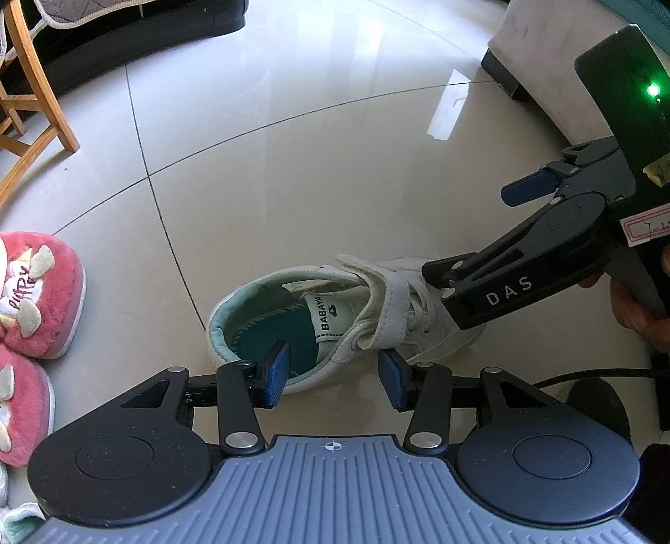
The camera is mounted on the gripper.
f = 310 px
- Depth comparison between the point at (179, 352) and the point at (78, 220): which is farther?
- The point at (78, 220) is further away.
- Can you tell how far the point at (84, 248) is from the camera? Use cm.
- Roughly 21.8 centimetres from the viewpoint.
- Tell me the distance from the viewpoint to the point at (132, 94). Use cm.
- It's about 31.3 centimetres away.
